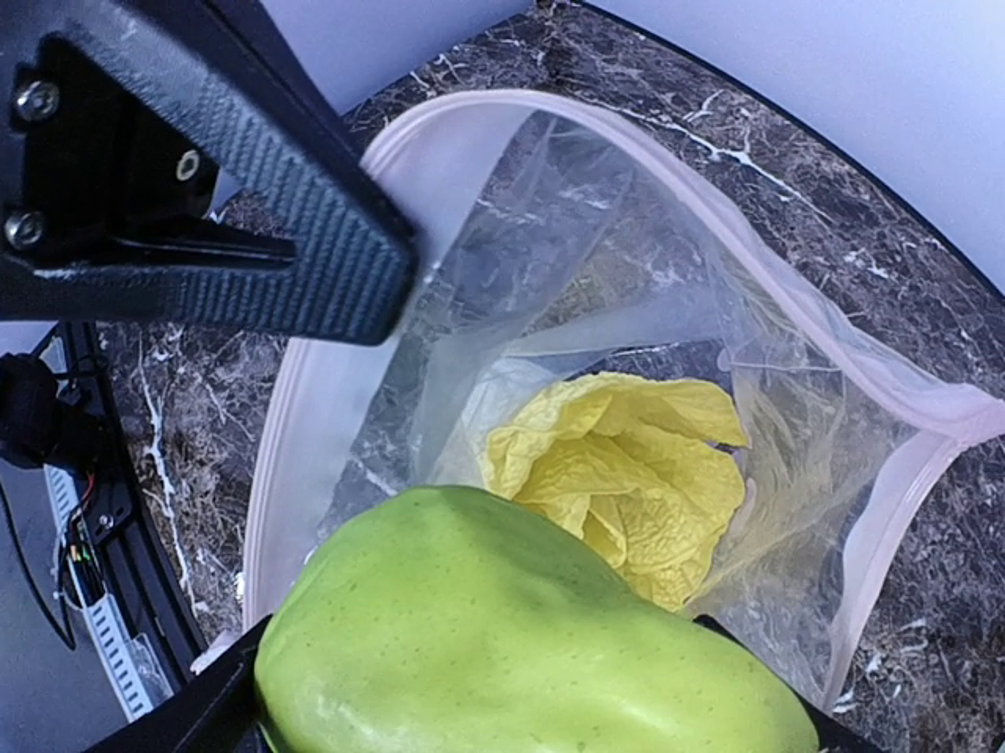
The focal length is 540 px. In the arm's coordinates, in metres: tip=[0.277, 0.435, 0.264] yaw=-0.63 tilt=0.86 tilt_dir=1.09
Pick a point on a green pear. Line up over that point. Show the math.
Green pear: at (451, 626)
Where the gripper would land: (490, 649)
Gap right in the picture ≈ 0.002 m
Gap up in the picture ≈ 0.006 m
Picture right, in the arm's axes = (cos(yaw), sin(yaw)) = (cos(-0.63), sin(-0.63)) = (0.808, -0.589)
Picture up, in the arm's axes = (-sin(yaw), cos(yaw)) = (0.589, 0.808)
Move = gap right × picture right + gap up × picture up = 0.002 × (0.808, -0.589) + 0.006 × (0.589, 0.808) = (0.005, 0.004) m
Target = tip + move = (0.277, 0.435) + (0.005, 0.004) = (0.282, 0.439) m
Distance to move = √(0.005² + 0.004²) = 0.006 m
Lined up to begin with (within 0.02 m)? 0.006 < 0.02, so yes
